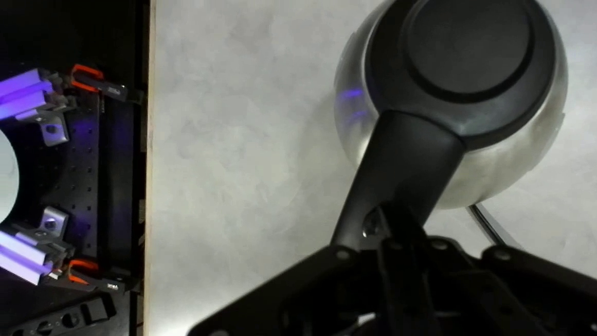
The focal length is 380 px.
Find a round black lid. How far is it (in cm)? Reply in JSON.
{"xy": [460, 55], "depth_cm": 16.9}
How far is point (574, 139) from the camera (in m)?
0.364
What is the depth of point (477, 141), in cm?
16.6
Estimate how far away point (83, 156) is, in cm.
48.9
